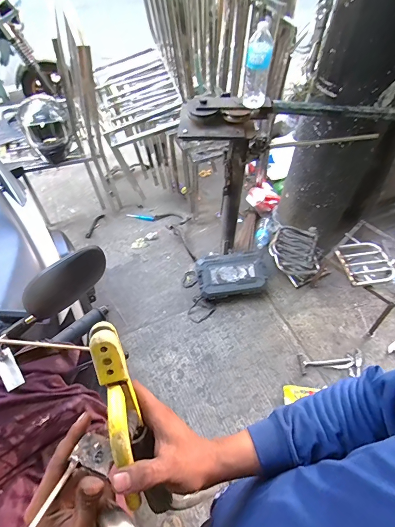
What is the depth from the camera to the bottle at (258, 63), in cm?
109.3
